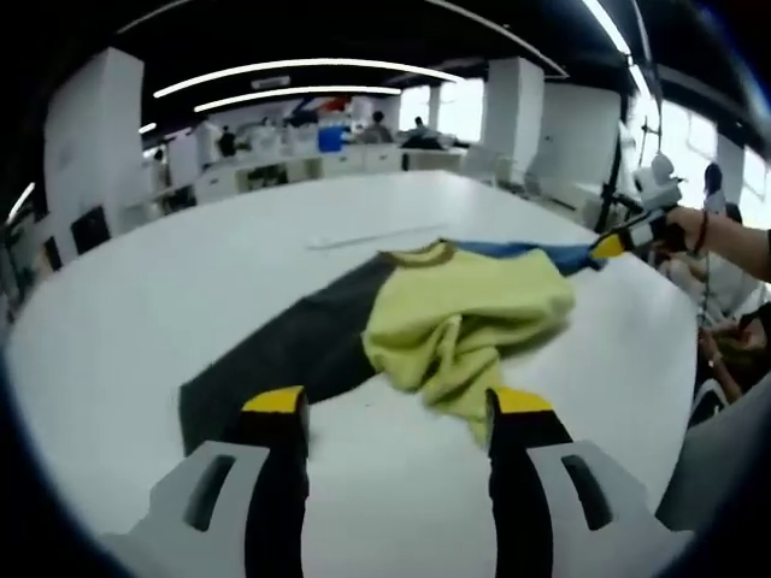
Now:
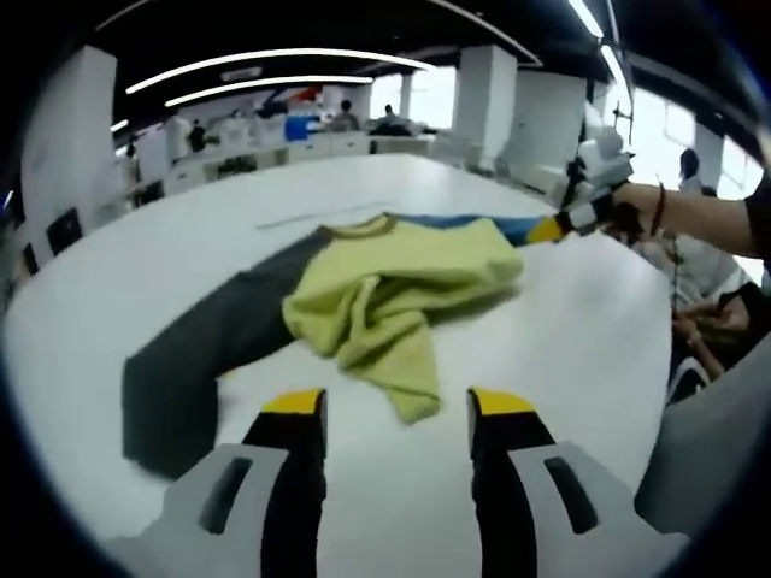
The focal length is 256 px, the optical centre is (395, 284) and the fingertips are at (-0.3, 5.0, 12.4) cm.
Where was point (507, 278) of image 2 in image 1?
[564, 312]
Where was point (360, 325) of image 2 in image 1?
[449, 364]
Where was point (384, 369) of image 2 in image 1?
[467, 403]
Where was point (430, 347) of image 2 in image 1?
[502, 380]
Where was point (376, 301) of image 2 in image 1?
[456, 338]
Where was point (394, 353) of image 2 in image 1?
[474, 388]
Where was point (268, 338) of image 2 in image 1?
[348, 372]
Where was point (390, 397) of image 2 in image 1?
[470, 428]
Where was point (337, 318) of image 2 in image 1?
[424, 355]
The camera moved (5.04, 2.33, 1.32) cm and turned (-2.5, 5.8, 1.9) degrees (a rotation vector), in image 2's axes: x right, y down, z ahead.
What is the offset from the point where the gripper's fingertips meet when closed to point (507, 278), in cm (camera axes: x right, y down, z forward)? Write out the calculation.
Match in image 1: (564, 312)
Lens distortion: too large to triangulate
Depth ≈ 25.0 cm
Right of the camera ≈ 11.8 cm
Down from the camera ≈ -0.6 cm
From the fingertips = (right, down, depth) - fingertips = (11.8, -0.6, 25.0) - (-0.3, 5.0, 12.4) = (12.1, -5.6, 12.6) cm
Is that point where the fingertips would close? no
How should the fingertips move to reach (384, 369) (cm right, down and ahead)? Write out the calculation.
Match in image 1: (467, 403)
Lens distortion: too large to triangulate
Depth ≈ 18.3 cm
Right of the camera ≈ -0.8 cm
Down from the camera ≈ 6.3 cm
From the fingertips = (right, down, depth) - fingertips = (-0.8, 6.3, 18.3) - (-0.3, 5.0, 12.4) = (-0.5, 1.3, 5.9) cm
Is that point where the fingertips would close? no
